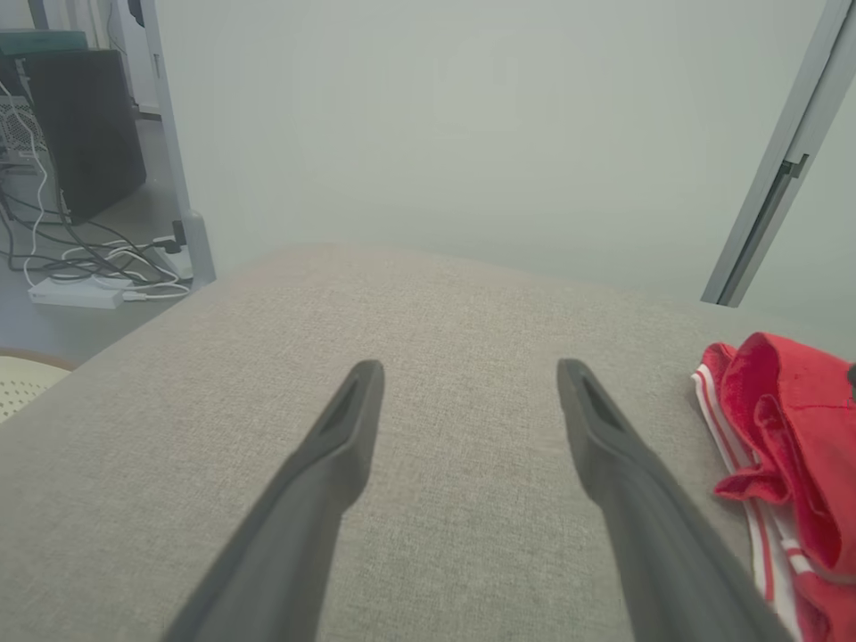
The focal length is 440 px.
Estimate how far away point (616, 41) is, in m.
0.58
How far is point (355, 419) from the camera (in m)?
0.08
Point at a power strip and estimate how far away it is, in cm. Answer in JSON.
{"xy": [79, 292], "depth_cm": 101.6}
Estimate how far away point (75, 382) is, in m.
0.25
